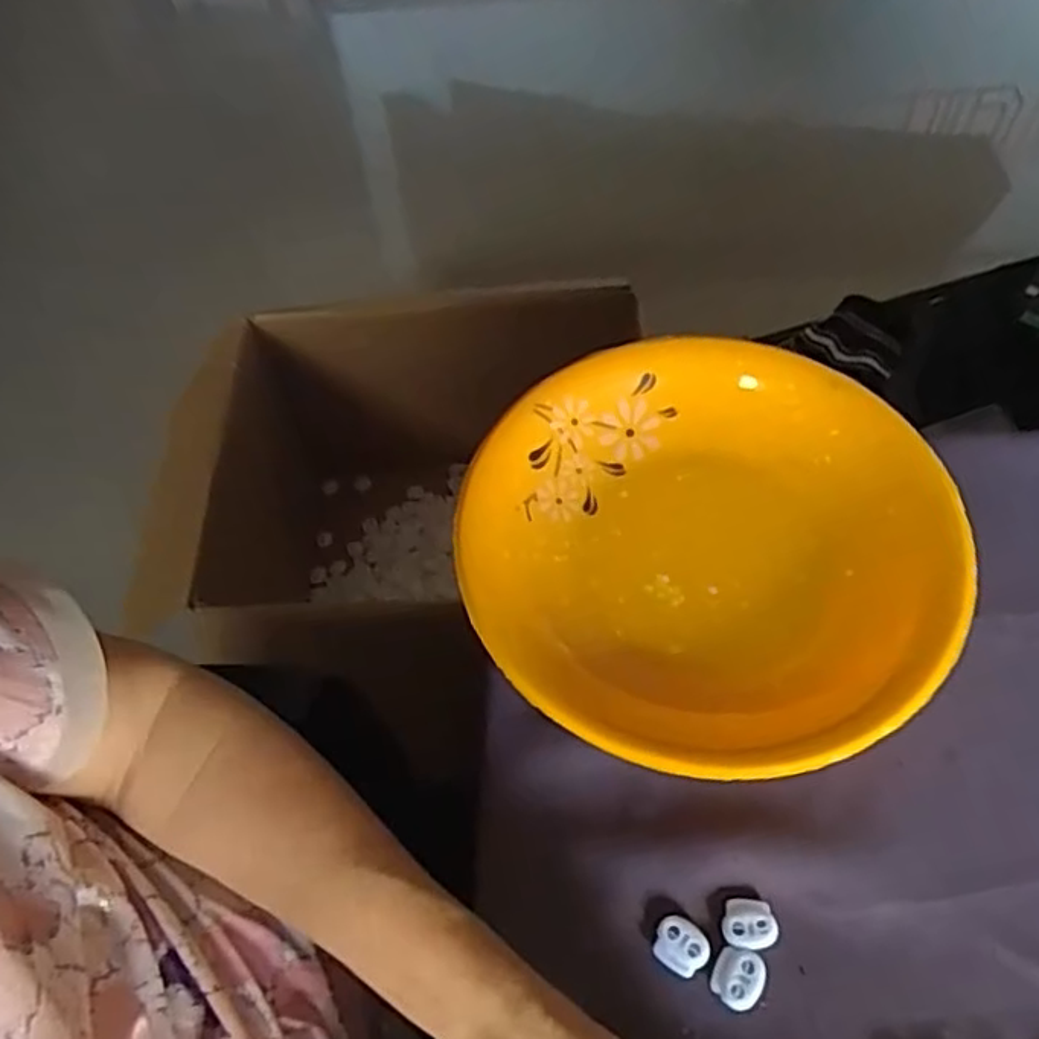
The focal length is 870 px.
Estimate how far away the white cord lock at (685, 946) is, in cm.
36.1
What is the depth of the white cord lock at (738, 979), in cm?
35.3
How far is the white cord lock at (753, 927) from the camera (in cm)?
36.2
